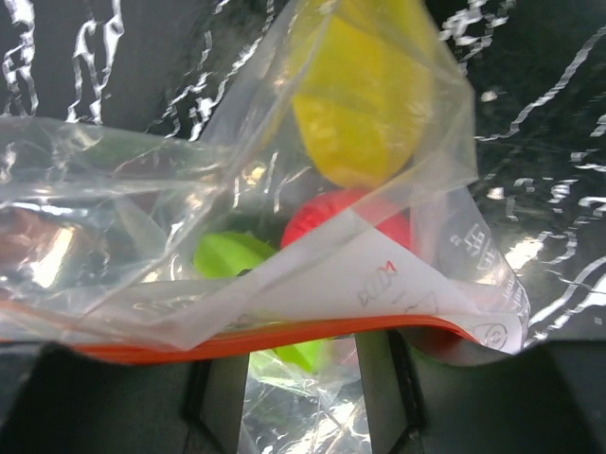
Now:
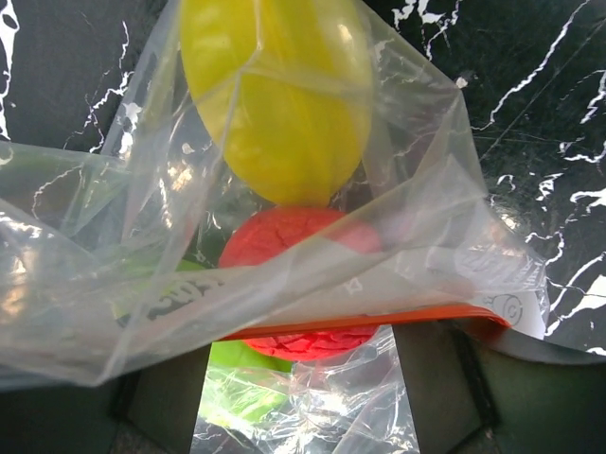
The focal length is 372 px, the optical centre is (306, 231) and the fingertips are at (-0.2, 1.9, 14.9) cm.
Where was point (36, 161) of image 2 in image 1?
[120, 143]
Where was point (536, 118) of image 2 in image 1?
[555, 130]
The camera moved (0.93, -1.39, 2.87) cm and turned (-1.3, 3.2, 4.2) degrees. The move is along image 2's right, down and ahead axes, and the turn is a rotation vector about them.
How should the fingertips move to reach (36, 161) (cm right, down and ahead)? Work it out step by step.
In image 1: (120, 143)
Lens distortion: small
With the camera's turn undone = (120, 143) rotated by (1.3, -3.2, -4.2) degrees = (86, 146)
Shift in x = 86 − 36 = 50 px
Pixels from centre = 86 − 306 = -220 px
Depth = (focal length × move right − pixels from centre × move ahead) ÷ shift = (372 × 0.93 − (-220) × 2.87) ÷ 50 = (345.96 − (-631.4)) ÷ 50 = 977.36 ÷ 50 = 19.5 cm
Right of the camera ≈ -14.4 cm
Down from the camera ≈ -3.7 cm
Offset = (right, down, depth) − fingertips = (-14.4, -3.7, 19.5) − (-0.2, 1.9, 14.9) = (-14.2, -5.6, 4.6) cm
Between the fingers? no
